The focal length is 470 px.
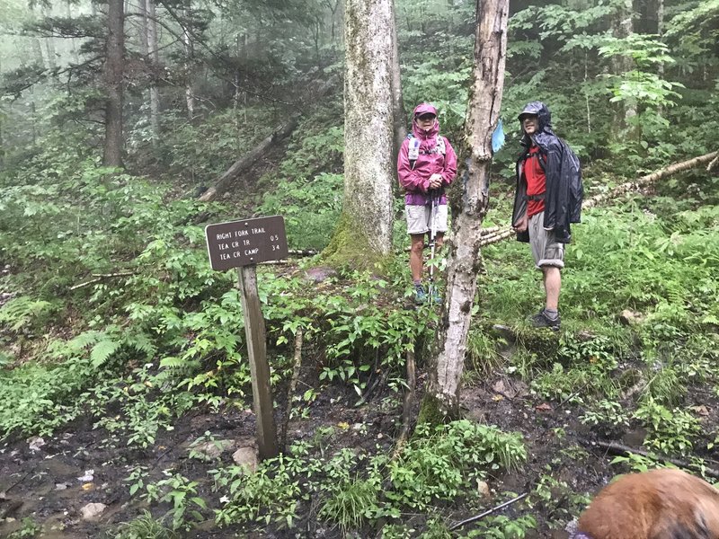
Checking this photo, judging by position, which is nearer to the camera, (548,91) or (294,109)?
(548,91)

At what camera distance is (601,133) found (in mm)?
10305

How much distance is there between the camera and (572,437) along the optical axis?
3.98 meters

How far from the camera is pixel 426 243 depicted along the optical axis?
6.38 meters

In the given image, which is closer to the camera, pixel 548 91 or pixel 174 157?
pixel 548 91

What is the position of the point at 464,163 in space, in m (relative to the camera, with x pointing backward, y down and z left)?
(-3.43, -0.77, -0.76)

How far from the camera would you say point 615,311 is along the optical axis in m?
5.37

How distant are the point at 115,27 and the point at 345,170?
8506mm

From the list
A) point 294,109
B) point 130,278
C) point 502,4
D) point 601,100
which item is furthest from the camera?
point 294,109

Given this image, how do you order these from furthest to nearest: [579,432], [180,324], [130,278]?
[130,278] > [180,324] > [579,432]

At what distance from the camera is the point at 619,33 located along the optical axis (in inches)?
385

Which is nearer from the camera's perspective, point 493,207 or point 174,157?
point 493,207

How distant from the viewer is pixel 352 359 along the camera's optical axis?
5094mm

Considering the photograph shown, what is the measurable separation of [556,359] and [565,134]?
7447 millimetres

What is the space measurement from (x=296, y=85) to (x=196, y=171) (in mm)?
4557

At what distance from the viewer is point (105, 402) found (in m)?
5.19

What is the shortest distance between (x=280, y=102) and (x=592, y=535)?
47.0 ft

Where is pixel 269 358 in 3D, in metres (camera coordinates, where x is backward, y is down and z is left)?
(-5.26, 0.99, 1.00)

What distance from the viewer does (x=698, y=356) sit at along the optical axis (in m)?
4.60

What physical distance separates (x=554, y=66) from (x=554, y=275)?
9.88 meters

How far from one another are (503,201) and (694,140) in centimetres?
382

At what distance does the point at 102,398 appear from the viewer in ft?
17.2

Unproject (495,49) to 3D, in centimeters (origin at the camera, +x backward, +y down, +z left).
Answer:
(-321, -149, -93)
